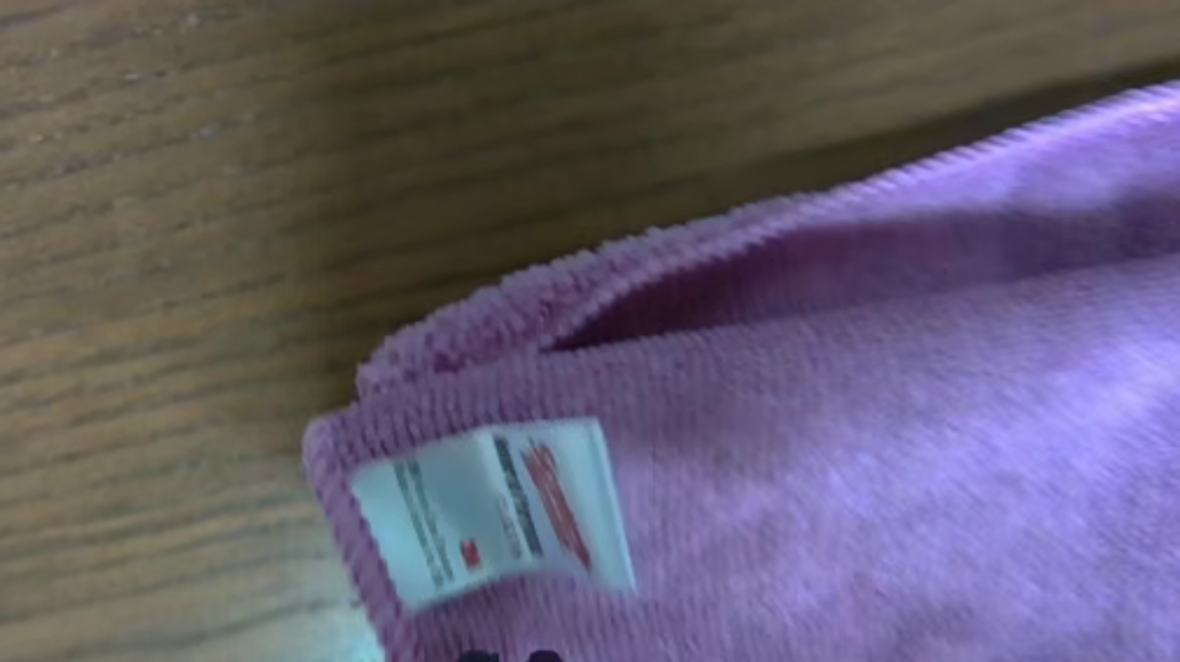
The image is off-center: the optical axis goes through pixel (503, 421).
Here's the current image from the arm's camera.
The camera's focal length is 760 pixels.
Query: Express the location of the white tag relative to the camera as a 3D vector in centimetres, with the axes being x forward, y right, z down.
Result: (11.4, -0.2, 1.3)
